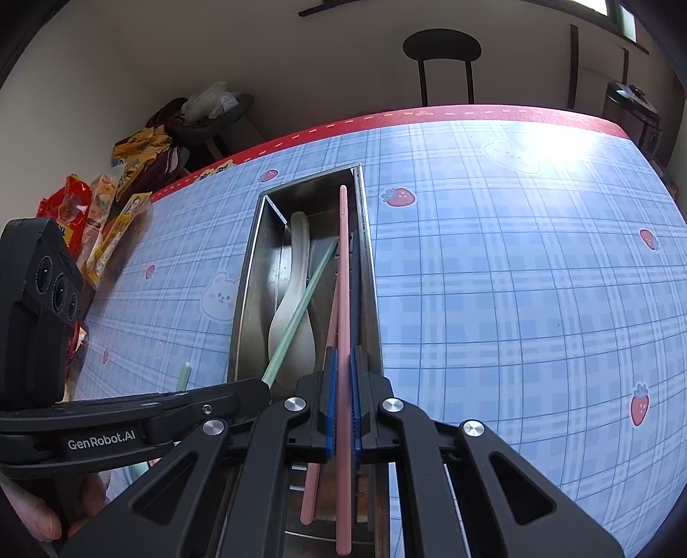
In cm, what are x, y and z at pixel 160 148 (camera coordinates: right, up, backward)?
(-62.1, 47.0, -65.7)

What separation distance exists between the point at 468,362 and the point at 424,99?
34.64 inches

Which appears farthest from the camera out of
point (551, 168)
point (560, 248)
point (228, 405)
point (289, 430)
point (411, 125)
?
point (411, 125)

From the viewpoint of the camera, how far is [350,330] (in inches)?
5.32

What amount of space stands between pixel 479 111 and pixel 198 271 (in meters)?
0.408

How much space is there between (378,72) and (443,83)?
0.251 metres

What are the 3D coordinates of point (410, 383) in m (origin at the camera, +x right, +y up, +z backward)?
(0.043, -0.061, -0.152)

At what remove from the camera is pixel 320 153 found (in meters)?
0.301

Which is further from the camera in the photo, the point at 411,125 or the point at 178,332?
the point at 411,125

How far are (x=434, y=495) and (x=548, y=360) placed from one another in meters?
0.139

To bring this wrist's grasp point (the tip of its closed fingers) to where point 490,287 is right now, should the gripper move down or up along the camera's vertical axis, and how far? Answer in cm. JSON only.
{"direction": "up", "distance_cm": 3.5}

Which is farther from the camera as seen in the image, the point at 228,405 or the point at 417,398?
the point at 417,398

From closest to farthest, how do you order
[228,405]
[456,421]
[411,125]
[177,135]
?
[228,405]
[456,421]
[411,125]
[177,135]

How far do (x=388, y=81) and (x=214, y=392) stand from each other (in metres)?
1.102

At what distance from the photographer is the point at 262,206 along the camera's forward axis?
0.217 metres

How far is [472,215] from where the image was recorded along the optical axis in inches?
7.59

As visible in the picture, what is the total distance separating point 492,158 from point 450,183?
0.065 meters

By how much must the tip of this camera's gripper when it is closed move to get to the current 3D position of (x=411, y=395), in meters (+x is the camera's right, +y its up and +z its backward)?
(0.042, -0.032, -0.019)

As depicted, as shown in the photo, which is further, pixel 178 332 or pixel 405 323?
pixel 178 332

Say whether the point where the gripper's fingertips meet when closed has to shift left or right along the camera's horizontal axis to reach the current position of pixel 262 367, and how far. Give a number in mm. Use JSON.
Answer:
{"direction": "left", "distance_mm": 56}

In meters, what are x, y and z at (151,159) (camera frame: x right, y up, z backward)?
(-0.609, 0.404, -0.609)

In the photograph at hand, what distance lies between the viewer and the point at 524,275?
0.512 ft

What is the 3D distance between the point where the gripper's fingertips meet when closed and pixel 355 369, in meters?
0.026

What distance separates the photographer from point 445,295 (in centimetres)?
17.1

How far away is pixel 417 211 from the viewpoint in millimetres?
211

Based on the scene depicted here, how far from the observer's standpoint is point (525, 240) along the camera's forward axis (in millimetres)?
167

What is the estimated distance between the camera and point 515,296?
0.152 meters
